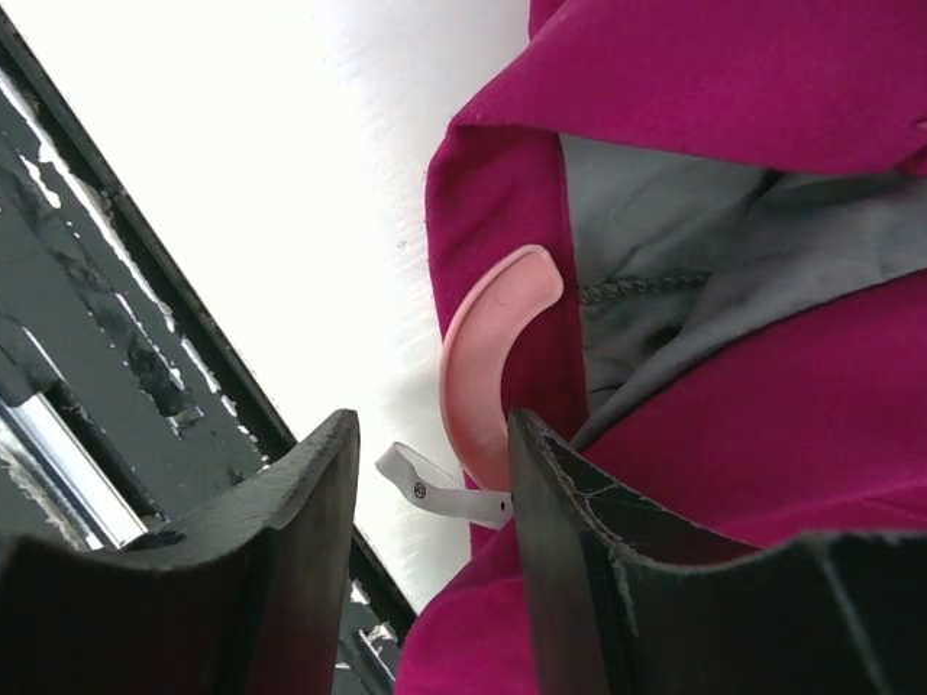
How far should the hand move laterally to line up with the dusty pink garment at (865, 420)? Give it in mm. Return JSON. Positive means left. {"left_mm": -84}
